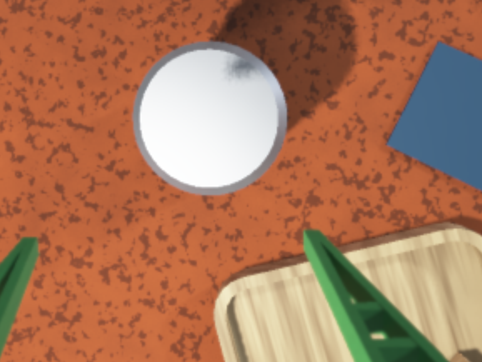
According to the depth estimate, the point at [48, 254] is 38.3cm from the camera.
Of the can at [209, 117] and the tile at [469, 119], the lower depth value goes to the can.
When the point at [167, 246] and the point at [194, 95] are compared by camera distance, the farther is the point at [167, 246].
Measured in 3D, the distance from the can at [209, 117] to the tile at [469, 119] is 18.7cm.
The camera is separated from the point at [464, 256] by 37.8cm.
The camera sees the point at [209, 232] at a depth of 38.0cm.
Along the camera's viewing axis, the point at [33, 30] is 36.8cm out.
